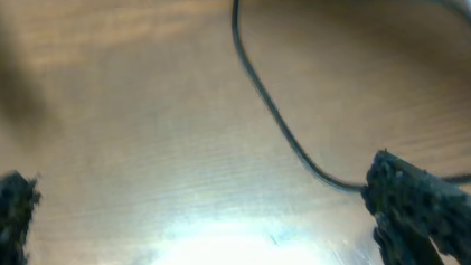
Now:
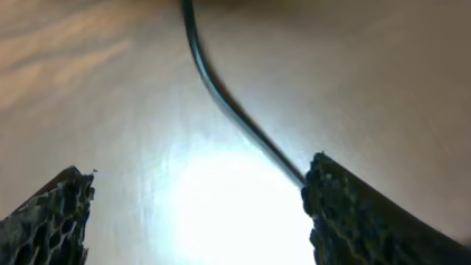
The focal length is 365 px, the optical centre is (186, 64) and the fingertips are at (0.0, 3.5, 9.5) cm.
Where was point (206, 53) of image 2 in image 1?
[240, 36]
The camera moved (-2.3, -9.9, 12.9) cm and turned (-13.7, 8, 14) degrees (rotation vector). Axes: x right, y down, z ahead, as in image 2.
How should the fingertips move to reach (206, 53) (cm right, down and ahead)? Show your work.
Same point in image 1: (240, 36)
Lens distortion: small
Corrected for the turn = (240, 36) rotated by (13.7, -8, -14) degrees = (171, -60)
Shift in y = -60 - 53 = -113 px
Pixels from centre = -60 - 64 = -124 px
Depth = (focal length * move down - pixels from centre * move ahead) / shift = (365 * (-9.9) - (-124) * 12.9) / (-113) = (-3613.5 - (-1599.6)) / (-113) = -2013.9 / (-113) = 17.8 cm
Right of the camera = (x - centre x) * depth / focal length = (206 - 186) * 17.8 / 365 = 1.0 cm
Down from the camera = (y - centre y) * depth / focal length = (53 - 64) * 17.8 / 365 = -0.5 cm
Offset = (right, down, depth) - fingertips = (1.0, -0.5, 17.8) - (0.0, 3.5, 9.5) = (1.0, -4.0, 8.3) cm
Is that point where the fingertips would close? no
